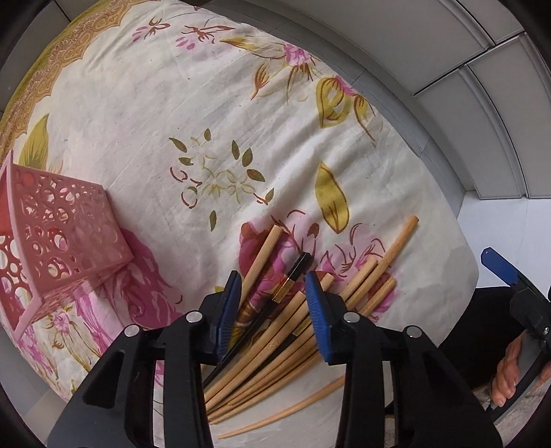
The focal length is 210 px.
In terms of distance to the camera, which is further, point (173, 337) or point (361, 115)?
point (361, 115)

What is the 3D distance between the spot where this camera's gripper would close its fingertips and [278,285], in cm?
2.0

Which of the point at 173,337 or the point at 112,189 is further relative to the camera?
the point at 112,189

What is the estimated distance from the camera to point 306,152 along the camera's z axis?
0.481 feet

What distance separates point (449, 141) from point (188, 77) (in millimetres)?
684

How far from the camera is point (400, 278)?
163 mm

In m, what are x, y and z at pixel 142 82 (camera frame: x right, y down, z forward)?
(-0.117, -0.126, 0.127)

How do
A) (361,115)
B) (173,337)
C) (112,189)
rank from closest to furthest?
1. (173,337)
2. (112,189)
3. (361,115)

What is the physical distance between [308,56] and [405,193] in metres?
0.151

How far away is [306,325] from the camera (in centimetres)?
15.0

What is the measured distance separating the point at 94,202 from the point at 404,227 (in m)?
0.247

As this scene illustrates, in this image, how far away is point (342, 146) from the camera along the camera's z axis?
14.9cm

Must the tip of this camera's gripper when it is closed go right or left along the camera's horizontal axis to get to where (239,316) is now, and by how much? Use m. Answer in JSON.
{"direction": "left", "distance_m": 0.027}

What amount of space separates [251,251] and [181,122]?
0.110 metres

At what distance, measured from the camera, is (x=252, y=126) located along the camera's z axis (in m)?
0.142

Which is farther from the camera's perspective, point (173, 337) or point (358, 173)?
point (358, 173)

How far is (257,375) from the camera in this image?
14.8 centimetres

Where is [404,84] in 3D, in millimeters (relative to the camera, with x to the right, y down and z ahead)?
(345, -379, 397)

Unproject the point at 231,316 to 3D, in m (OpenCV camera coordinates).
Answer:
(-0.020, 0.041, 0.089)

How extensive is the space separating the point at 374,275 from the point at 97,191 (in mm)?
228

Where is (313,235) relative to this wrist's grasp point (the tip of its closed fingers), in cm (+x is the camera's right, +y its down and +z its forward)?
(2.7, -2.8, 2.0)

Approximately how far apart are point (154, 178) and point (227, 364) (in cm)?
15.8

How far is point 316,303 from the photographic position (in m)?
0.093

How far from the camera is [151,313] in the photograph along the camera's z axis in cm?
13.8

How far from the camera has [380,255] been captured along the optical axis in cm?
15.9

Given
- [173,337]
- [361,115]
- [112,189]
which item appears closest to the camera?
[173,337]

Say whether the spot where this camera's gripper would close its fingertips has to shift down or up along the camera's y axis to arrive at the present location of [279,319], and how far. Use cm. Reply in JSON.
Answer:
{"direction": "down", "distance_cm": 3.5}
